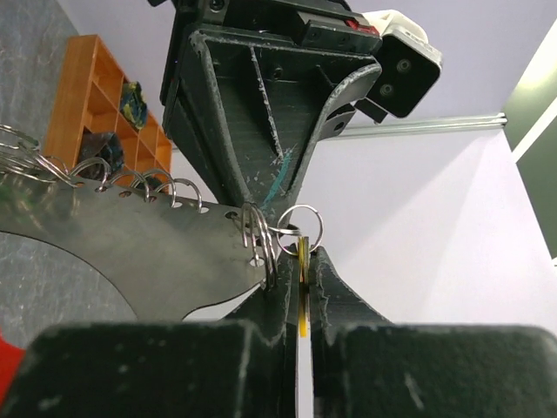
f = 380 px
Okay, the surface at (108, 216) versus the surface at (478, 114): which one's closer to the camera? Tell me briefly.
the surface at (108, 216)

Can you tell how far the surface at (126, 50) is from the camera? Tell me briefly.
Depth: 78.0 cm.

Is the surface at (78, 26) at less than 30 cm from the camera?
No

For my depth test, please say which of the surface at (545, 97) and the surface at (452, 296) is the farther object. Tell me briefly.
The surface at (545, 97), it's more distant.

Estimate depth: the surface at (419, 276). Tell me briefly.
Looks like 83.2 cm.

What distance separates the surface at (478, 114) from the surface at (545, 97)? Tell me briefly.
It comes to 185.0 cm.

